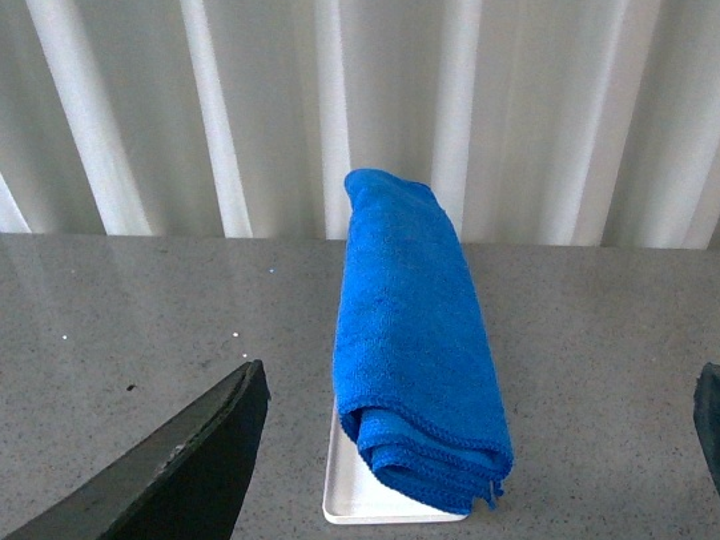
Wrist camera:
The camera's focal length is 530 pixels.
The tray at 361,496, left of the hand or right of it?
Left!
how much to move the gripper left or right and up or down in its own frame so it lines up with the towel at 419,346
Shift 1.2 cm left and 13.0 cm down.
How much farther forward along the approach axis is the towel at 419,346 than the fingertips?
The towel at 419,346: 17.9 cm.
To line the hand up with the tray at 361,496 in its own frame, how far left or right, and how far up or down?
Shift 5.6 cm left and 26.9 cm down.
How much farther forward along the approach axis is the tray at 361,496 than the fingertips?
17.8 cm or so.
